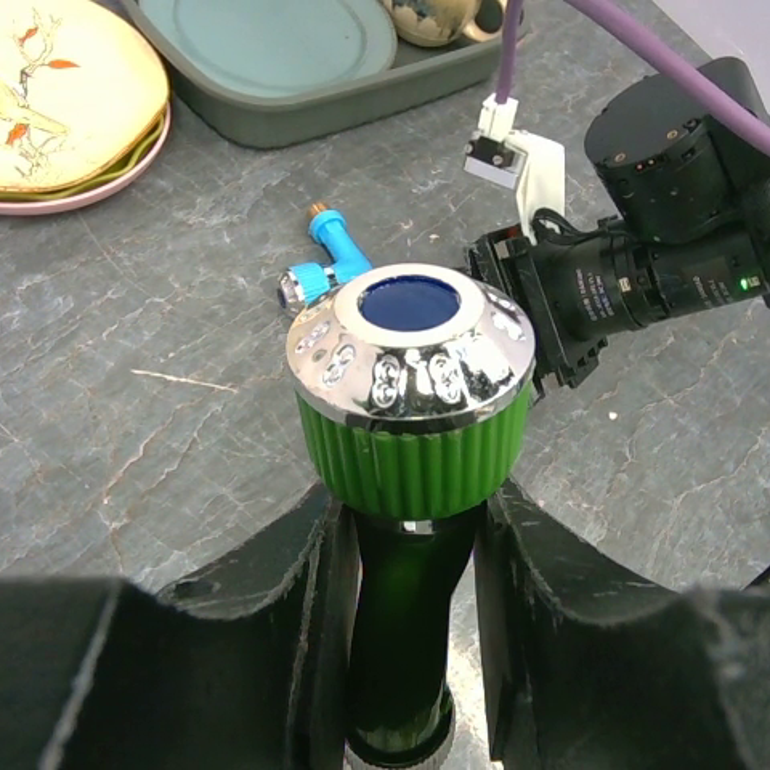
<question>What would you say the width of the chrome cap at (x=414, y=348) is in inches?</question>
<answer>roughly 1.5in</answer>
